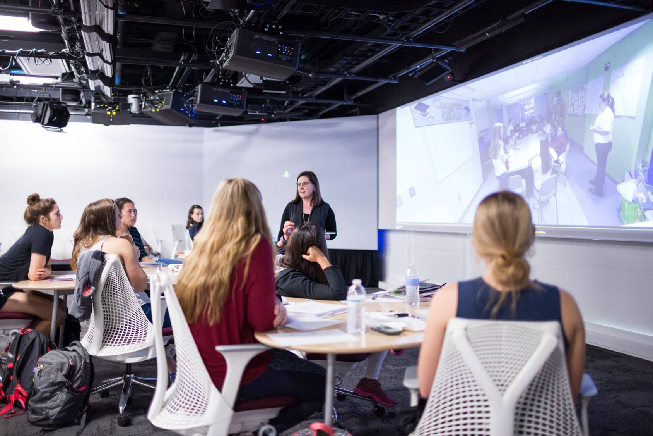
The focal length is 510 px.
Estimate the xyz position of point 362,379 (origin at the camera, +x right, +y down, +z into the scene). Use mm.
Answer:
(224, 1001, 3127)

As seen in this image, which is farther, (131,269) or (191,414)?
(131,269)

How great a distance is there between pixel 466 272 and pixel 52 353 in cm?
476

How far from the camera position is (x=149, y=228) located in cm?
996

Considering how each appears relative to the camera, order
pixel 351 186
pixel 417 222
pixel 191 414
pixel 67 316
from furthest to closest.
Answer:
1. pixel 351 186
2. pixel 417 222
3. pixel 67 316
4. pixel 191 414

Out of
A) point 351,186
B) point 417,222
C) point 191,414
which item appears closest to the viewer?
point 191,414

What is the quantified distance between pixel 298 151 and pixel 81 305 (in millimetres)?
6498

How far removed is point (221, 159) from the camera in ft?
33.0

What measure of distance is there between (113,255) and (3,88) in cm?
774

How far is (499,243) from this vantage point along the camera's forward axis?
55.9 inches

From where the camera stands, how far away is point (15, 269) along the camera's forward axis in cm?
359

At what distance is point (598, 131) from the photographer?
14.4ft

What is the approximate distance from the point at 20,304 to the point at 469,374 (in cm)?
326

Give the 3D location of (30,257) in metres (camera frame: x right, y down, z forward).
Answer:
(-2.13, 0.28, 3.64)

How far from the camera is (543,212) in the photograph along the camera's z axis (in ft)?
16.3

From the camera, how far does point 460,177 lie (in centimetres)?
617

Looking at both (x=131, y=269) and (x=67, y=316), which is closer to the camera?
(x=131, y=269)

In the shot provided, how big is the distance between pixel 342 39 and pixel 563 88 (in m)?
2.44

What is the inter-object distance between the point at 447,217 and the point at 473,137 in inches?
42.7

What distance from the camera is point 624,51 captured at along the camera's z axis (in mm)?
4168

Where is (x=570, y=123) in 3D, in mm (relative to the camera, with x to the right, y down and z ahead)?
(2248, -872, 4648)

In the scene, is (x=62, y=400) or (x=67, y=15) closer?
(x=62, y=400)

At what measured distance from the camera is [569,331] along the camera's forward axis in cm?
146
